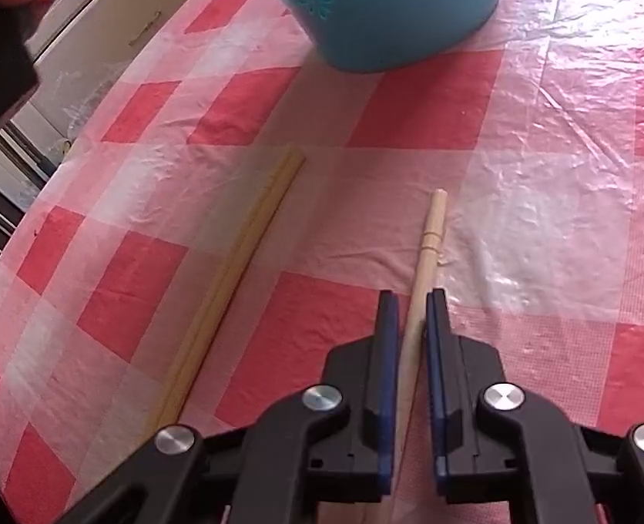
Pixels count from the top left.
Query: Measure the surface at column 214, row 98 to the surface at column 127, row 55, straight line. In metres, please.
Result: Estimated: 1.087 m.
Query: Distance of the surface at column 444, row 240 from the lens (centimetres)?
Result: That's 14.1 cm.
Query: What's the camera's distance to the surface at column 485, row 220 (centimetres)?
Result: Roughly 13.6 cm.
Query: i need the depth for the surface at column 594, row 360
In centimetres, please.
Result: About 10.0 cm from the camera.
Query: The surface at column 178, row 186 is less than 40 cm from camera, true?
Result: Yes
